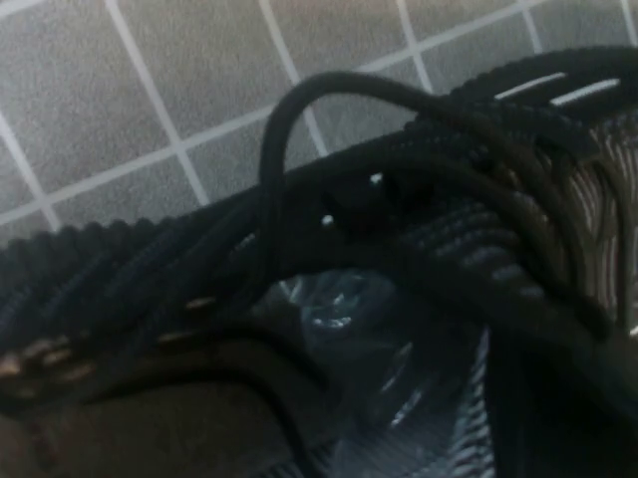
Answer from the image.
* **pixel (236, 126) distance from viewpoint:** 6.9 inches.
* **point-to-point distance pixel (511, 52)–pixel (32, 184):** 6.0 inches.
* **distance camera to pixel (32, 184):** 6.3 inches.
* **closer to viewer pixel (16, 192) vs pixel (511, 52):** Pixel (16, 192).
